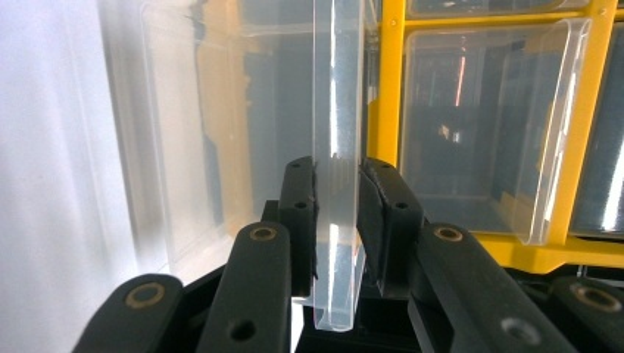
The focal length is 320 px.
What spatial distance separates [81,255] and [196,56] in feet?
0.406

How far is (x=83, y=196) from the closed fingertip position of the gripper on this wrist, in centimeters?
9.8

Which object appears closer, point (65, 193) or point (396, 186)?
point (396, 186)

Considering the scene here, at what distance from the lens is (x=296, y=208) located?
0.246 feet

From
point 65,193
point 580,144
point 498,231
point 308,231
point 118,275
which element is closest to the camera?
point 308,231

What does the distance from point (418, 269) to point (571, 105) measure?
0.148 m

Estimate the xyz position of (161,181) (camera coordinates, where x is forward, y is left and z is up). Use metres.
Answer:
(0.166, 0.078, -0.003)

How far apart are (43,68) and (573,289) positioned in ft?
0.519

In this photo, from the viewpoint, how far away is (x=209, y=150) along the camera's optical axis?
208 millimetres

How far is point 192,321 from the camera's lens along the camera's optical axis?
0.061 metres

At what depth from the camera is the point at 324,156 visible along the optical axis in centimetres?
8.5

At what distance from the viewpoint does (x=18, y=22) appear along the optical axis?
99 mm

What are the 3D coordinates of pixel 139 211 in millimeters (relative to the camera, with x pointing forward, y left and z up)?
(152, 82, -17)

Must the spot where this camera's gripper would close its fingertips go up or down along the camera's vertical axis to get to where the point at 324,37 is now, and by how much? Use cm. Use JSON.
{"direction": "up", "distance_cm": 4.1}

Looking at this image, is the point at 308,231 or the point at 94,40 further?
the point at 94,40

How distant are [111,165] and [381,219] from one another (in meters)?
0.118

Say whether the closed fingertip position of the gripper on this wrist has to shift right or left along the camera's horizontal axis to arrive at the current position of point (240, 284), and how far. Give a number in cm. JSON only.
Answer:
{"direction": "left", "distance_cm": 2.1}

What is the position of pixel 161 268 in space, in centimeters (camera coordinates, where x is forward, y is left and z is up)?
(17.0, 8.0, -4.9)

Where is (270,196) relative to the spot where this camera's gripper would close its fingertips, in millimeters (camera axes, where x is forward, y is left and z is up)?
(101, 36, -7)

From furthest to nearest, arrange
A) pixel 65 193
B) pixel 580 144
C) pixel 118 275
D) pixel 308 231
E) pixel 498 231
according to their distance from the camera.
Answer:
1. pixel 498 231
2. pixel 580 144
3. pixel 118 275
4. pixel 65 193
5. pixel 308 231

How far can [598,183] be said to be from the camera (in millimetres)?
178

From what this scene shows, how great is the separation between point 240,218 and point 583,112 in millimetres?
201

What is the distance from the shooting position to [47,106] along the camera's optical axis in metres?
0.109

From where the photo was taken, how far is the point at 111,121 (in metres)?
0.134

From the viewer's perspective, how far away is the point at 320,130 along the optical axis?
0.083m

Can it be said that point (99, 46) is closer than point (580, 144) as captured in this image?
Yes

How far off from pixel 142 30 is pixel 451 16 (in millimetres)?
159
